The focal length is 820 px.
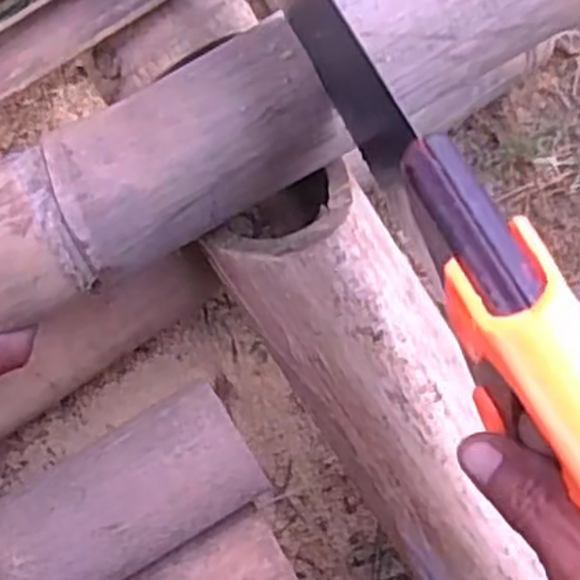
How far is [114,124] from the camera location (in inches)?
15.50

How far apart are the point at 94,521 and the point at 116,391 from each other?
0.16 m

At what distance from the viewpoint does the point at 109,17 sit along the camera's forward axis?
42.2cm

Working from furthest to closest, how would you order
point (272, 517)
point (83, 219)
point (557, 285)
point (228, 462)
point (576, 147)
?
point (576, 147), point (272, 517), point (228, 462), point (83, 219), point (557, 285)

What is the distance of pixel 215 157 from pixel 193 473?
158mm

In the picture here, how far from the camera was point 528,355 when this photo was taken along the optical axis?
261 millimetres

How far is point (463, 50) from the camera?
1.340 ft

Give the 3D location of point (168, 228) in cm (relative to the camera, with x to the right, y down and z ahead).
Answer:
(-6.0, -2.9, 40.4)

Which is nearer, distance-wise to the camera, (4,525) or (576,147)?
(4,525)

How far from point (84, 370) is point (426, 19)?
270 mm

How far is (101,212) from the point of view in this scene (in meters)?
0.39

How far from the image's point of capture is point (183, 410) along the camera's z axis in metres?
0.43

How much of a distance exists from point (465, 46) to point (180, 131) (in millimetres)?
135

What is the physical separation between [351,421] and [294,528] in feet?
0.48

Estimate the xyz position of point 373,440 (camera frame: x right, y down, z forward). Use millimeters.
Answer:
(43, 79, 428)

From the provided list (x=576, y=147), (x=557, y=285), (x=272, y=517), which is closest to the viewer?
(x=557, y=285)

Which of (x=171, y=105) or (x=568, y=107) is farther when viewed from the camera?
(x=568, y=107)

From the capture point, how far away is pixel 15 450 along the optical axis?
0.54 m

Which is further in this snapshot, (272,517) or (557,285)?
(272,517)

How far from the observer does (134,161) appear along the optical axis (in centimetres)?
38.8

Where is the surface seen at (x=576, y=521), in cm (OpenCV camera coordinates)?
(8.6, 7.1, 25.3)

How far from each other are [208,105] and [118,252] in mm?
79

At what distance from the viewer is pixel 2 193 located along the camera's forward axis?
388 millimetres
